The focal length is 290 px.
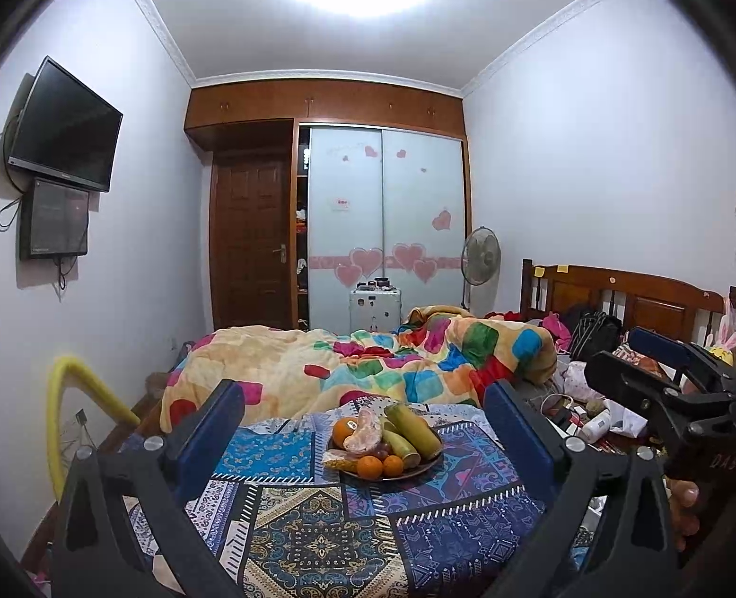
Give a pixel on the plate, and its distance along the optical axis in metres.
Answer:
(415, 470), 0.382 metres

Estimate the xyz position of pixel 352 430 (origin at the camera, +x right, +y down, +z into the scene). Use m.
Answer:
(-0.024, 0.210, 0.433)

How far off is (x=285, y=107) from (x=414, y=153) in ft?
3.834

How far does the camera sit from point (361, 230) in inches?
90.37

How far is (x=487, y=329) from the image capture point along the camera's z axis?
91.4cm

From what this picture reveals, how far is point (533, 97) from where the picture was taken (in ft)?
4.444

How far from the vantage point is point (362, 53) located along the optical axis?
5.545ft

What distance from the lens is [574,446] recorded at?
2.54 inches

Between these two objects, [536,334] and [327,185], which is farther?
[327,185]

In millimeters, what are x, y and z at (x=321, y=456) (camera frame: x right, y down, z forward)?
(-79, 268, 440)

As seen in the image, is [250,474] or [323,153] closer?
[250,474]

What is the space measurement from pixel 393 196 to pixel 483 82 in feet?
4.470

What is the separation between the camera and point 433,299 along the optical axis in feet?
8.053

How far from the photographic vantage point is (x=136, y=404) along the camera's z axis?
1240 millimetres

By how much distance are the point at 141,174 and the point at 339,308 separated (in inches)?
71.38

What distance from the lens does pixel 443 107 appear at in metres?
2.223

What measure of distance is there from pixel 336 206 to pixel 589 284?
1874 millimetres

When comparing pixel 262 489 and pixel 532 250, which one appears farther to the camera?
pixel 532 250
